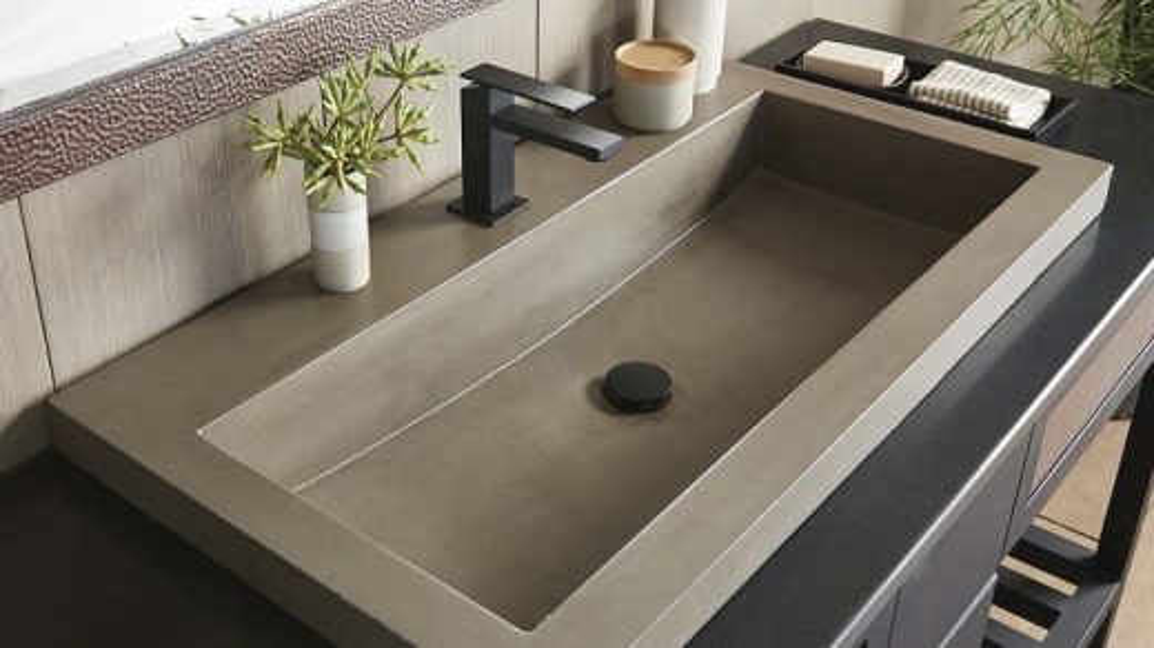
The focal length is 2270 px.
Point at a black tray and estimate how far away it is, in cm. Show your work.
Location: (922, 69)
Edge pixels: (775, 67), (1068, 127)
Size in pixels = √((1068 − 775)² + (127 − 67)²) = 299 px
Actual size ≈ 32.5 cm
Distance = focal length × actual size ÷ size in pixels = 2270 × 32.5 ÷ 299 = 246.7 cm
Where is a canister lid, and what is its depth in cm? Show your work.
Location: (655, 61)
Edge pixels: (618, 61), (693, 63)
Size in pixels = √((693 − 618)² + (63 − 61)²) = 75 px
Actual size ≈ 7.8 cm
Distance = focal length × actual size ÷ size in pixels = 2270 × 7.8 ÷ 75 = 236.1 cm
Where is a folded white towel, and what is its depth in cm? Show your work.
Location: (982, 94)
Edge pixels: (913, 83), (1048, 105)
Size in pixels = √((1048 − 913)² + (105 − 83)²) = 137 px
Actual size ≈ 14.9 cm
Distance = focal length × actual size ÷ size in pixels = 2270 × 14.9 ÷ 137 = 246.9 cm
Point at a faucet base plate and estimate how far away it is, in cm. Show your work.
Location: (487, 214)
Edge pixels: (449, 209), (527, 203)
Size in pixels = √((527 − 449)² + (209 − 203)²) = 78 px
Actual size ≈ 7.4 cm
Distance = focal length × actual size ÷ size in pixels = 2270 × 7.4 ÷ 78 = 215.4 cm
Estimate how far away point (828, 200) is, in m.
2.454
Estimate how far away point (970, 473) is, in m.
1.952
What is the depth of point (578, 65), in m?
2.387
